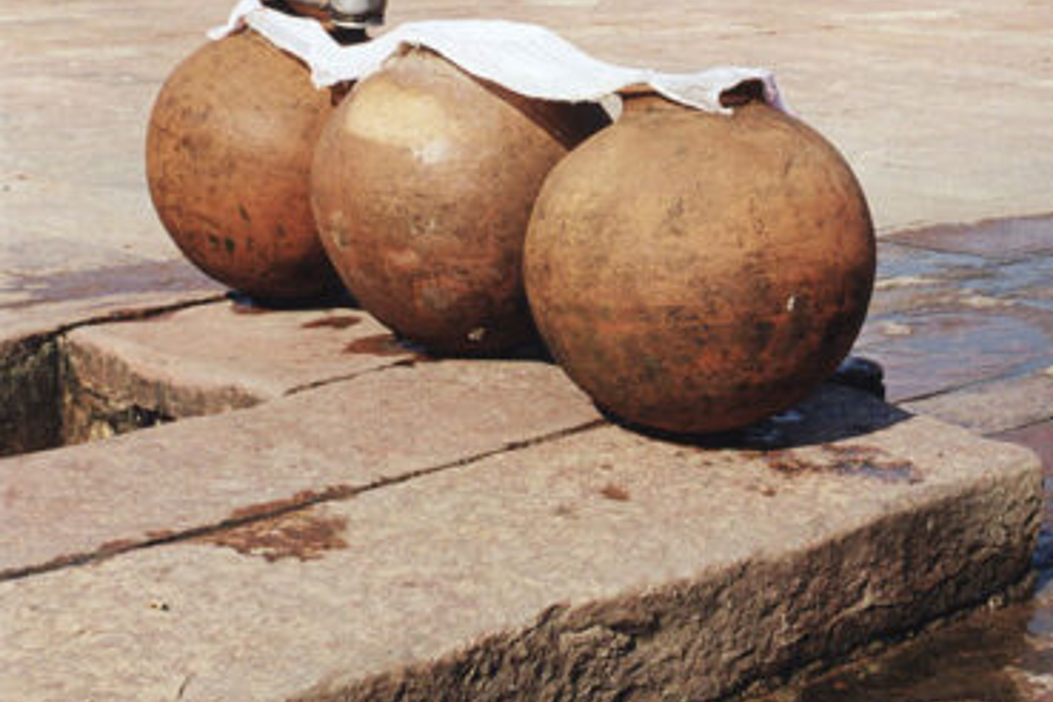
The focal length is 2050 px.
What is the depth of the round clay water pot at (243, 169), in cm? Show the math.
Edge pixels: (243, 31), (243, 298)
True size: about 35.1 cm
Size in the image = 298 - 31 = 267 px
Distance from the camera = focal length * true size / size in the image = 2050 * 35.1 / 267 = 269.5 cm
